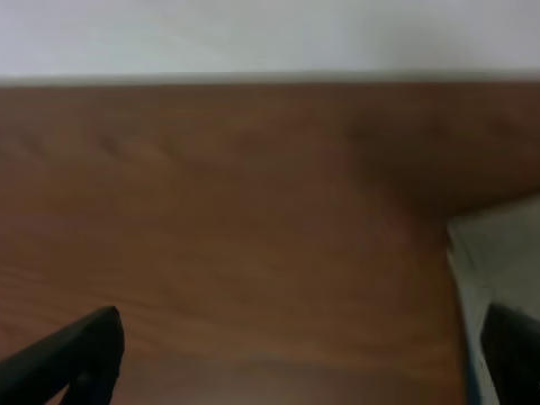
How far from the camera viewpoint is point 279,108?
457mm

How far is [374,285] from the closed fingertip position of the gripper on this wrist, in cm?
28.3

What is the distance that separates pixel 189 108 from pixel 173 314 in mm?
258

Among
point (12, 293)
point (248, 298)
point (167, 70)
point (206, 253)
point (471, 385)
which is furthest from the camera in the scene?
point (167, 70)

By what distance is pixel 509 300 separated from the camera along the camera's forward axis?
320 mm

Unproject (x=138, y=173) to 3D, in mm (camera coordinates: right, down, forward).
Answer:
(-160, -35, 462)

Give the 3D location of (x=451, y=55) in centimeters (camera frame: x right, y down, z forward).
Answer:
(20.5, -16.6, 39.4)

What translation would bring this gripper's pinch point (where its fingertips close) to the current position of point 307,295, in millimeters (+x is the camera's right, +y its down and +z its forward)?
(31, 59, 271)

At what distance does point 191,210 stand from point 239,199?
0.185 feet

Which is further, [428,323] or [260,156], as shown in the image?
[260,156]

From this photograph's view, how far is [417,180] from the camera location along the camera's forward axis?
0.39 metres

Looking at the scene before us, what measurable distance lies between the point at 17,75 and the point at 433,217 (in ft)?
1.96

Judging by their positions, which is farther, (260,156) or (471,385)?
(260,156)

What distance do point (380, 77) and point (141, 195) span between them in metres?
0.33

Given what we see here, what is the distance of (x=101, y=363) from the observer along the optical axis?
9.1cm

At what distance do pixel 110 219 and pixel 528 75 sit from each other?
0.52m

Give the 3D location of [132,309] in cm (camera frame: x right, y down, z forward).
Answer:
(-14.5, 11.4, 39.8)

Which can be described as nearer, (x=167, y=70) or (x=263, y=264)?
(x=263, y=264)

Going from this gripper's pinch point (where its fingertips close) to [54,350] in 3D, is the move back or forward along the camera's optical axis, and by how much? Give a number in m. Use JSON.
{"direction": "back", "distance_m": 0.019}

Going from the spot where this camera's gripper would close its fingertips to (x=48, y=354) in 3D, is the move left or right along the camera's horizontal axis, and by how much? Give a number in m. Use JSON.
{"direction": "left", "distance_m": 0.051}

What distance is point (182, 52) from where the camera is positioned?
452 millimetres

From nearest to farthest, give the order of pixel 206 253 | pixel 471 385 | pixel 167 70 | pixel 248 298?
pixel 471 385
pixel 248 298
pixel 206 253
pixel 167 70

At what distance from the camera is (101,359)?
0.09m

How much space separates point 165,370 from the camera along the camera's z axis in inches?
14.45

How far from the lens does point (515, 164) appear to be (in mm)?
371

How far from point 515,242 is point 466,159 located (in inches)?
4.01

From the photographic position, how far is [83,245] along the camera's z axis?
44.0 cm
